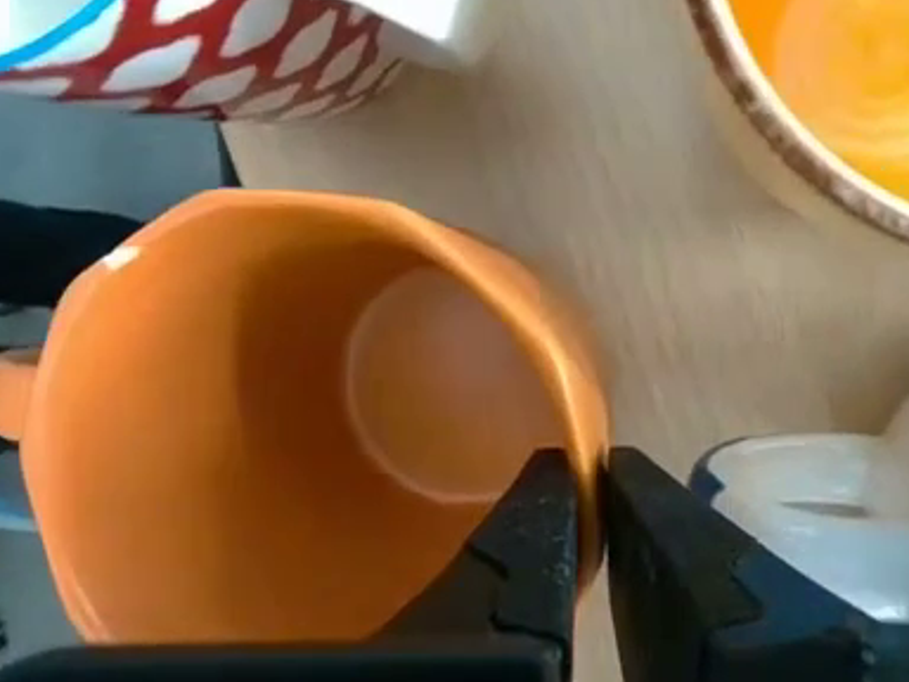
Prompt: If a grasp were aimed at the exact centre of this view, on which side of the red-patterned white mug seen at (150, 20) would the gripper close, left or right?
(A) right
(B) left
Response: (A) right

Prompt: Which sideways error, left or right from the camera's view, does the gripper have when the red-patterned white mug seen at (150, 20) is the reference?
(A) right
(B) left
Response: (A) right

Prompt: Is it false that the plain orange ceramic mug seen at (301, 408) sits left of the photo's centre?
(A) no
(B) yes
Response: (A) no

Prompt: If you were aiming the camera, would you swing it right or left to put the plain orange ceramic mug seen at (301, 408) dead centre?
(A) left
(B) right
Response: (A) left

Prompt: If you crop this photo from the top edge downward, is the red-patterned white mug seen at (150, 20) the last of the two to be cut away, compared with the plain orange ceramic mug seen at (301, 408)?
(A) no
(B) yes
Response: (A) no

Prompt: A list sorted from nearest to farthest from the camera puts the plain orange ceramic mug seen at (301, 408) before the red-patterned white mug seen at (150, 20). Is that order wrong or correct?
(A) wrong
(B) correct
Response: (A) wrong

